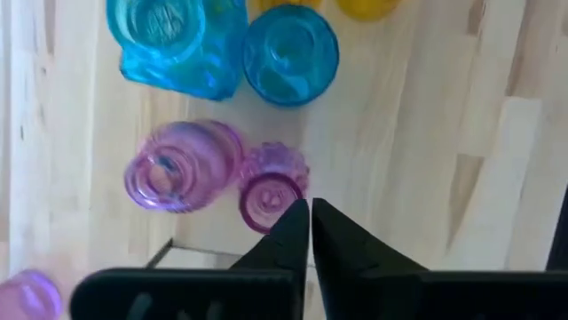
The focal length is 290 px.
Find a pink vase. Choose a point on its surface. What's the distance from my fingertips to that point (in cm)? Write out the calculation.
Where the fingertips would meet: at (312, 212), depth: about 11.0 cm
Pink vase: at (182, 169), depth: about 16.2 cm
Ahead = object depth - fingertip depth = 16.2 - 11.0 = 5.2 cm
Right of the fingertips: about -6.8 cm
Down from the fingertips: about -1.5 cm
Total distance = sqrt(ahead^2 + right^2 + down^2) = sqrt(5.2^2 + (-6.8)^2 + (-1.5)^2) = 8.7 cm
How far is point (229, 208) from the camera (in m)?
0.278
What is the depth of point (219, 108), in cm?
26.6
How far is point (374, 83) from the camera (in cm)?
26.5
